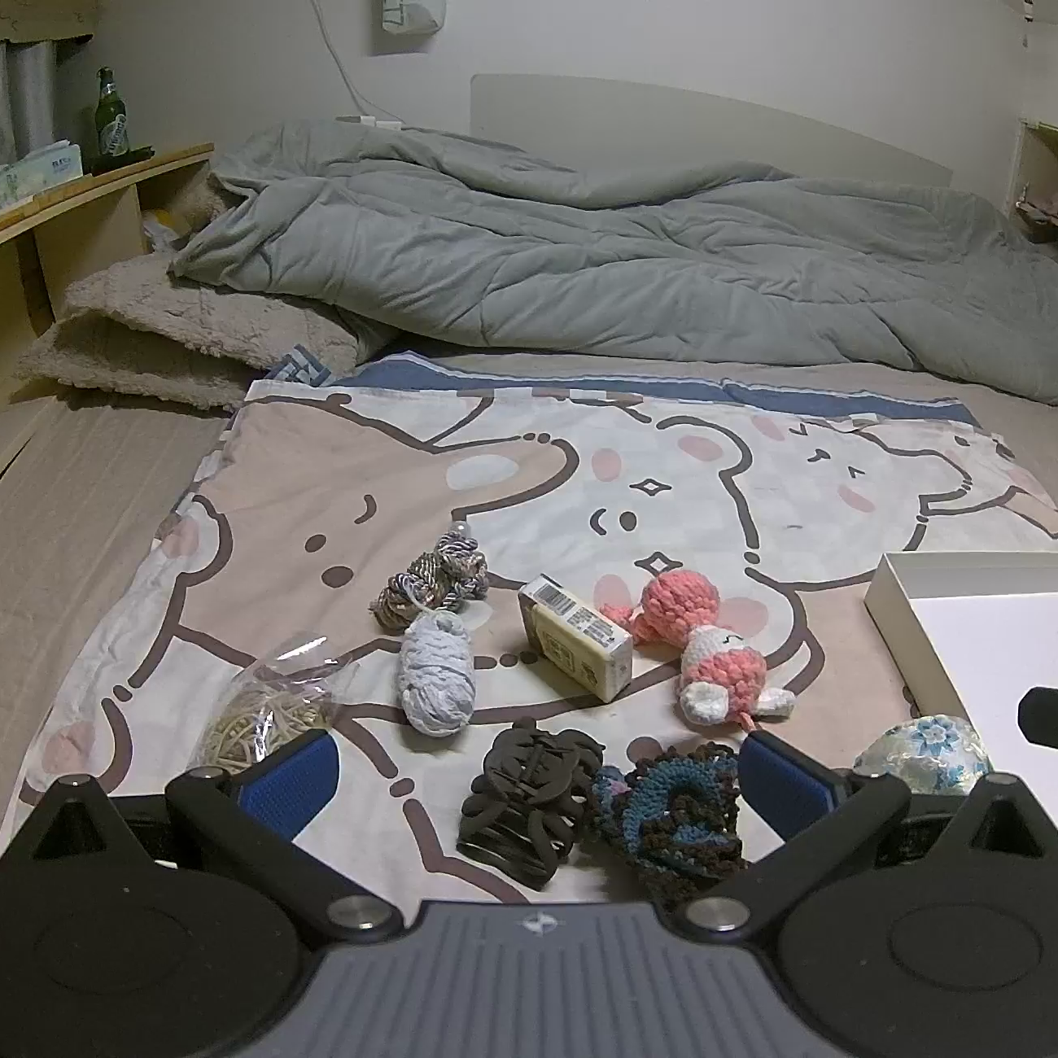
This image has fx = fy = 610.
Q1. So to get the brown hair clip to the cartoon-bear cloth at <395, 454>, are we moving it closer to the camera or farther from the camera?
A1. farther

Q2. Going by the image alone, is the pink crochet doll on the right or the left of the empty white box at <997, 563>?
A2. left

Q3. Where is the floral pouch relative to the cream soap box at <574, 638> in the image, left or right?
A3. right

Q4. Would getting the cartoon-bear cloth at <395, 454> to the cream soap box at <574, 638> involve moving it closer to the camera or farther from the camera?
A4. closer

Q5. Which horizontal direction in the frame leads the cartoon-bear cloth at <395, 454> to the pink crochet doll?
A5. right

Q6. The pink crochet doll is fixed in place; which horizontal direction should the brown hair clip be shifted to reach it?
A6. right

